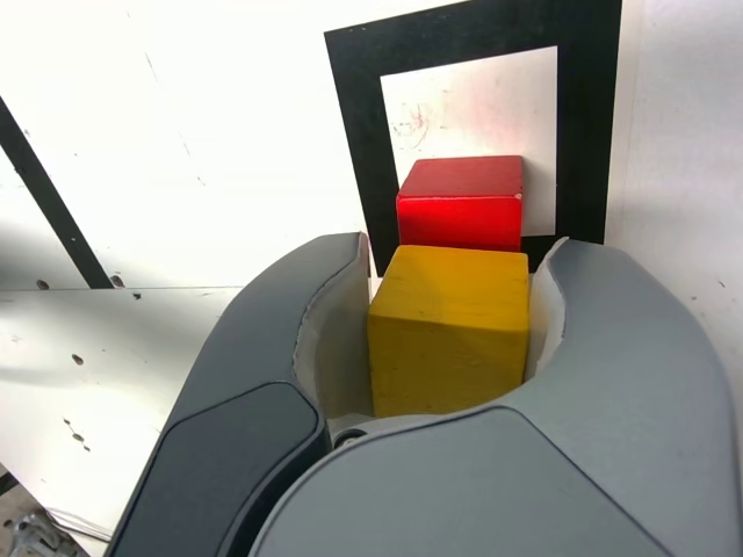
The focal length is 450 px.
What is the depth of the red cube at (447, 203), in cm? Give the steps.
Real size ≈ 3.9 cm
Endpoints: (396, 203), (521, 203)
Size in pixels = 521 − 396 = 125 px
Distance from the camera = focal length × real size ÷ size in pixels = 450 × 3.9 ÷ 125 = 14.0 cm
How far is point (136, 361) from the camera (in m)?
0.311
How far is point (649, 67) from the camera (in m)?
0.144
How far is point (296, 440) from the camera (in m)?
0.066
